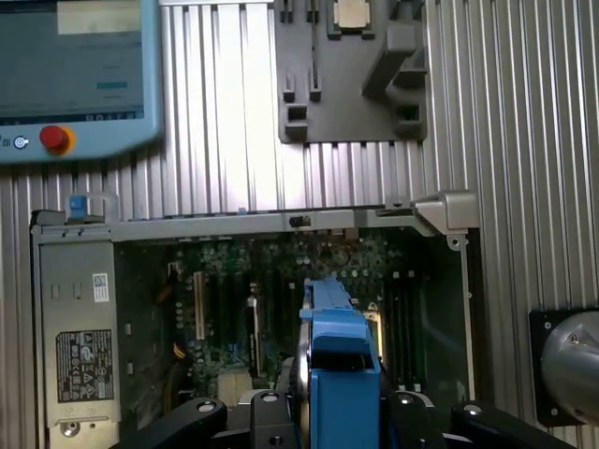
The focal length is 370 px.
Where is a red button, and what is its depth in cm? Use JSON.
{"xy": [52, 136], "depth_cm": 44.4}
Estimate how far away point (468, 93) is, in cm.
52.2
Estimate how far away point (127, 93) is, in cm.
46.9
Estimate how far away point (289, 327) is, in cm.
48.3
